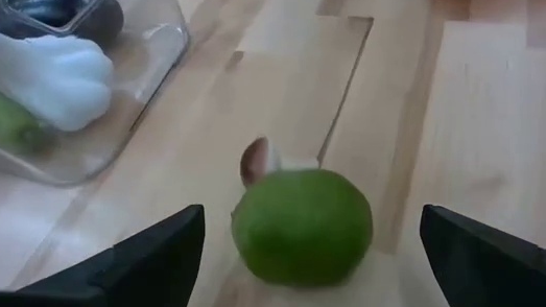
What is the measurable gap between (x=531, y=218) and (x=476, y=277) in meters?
0.077

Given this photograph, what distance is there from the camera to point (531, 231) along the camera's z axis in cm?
12.9

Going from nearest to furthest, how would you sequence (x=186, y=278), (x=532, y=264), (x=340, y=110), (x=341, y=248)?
(x=532, y=264) < (x=186, y=278) < (x=341, y=248) < (x=340, y=110)

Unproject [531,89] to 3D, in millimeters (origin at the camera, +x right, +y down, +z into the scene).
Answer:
(130, -32, 165)

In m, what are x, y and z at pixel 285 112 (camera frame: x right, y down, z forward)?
(0.007, -0.024, 0.195)

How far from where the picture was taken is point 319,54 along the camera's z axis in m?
0.216

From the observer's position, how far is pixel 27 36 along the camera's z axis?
0.269m

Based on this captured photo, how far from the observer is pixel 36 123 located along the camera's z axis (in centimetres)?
20.4

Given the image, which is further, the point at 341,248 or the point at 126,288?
the point at 341,248

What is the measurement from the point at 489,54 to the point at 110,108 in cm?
23.7

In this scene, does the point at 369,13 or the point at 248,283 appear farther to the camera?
the point at 369,13

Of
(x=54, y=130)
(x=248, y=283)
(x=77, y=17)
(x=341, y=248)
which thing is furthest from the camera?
(x=77, y=17)

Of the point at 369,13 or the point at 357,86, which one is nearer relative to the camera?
the point at 357,86

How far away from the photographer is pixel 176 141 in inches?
7.96

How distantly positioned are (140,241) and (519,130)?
168 mm

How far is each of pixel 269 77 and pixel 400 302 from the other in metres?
0.146

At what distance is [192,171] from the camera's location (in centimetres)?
18.7

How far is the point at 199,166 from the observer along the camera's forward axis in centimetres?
18.7

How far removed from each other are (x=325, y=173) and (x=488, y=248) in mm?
62

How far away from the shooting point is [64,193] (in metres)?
0.199

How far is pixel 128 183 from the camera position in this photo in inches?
7.58

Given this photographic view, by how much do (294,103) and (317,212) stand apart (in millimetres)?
96

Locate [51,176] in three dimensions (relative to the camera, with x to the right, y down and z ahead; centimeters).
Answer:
(-13.5, 1.4, 20.9)
